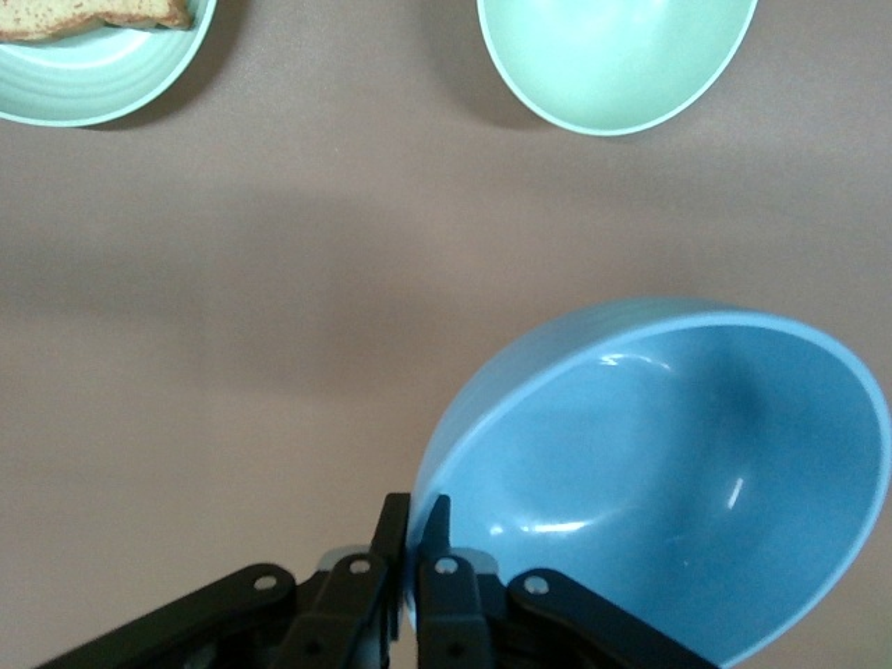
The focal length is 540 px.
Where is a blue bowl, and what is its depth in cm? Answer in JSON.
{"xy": [683, 453], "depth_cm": 18.9}
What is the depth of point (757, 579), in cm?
16.7
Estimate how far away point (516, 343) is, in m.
0.146
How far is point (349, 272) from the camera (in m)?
0.356
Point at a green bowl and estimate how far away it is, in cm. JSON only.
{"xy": [600, 66], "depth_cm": 30.4}
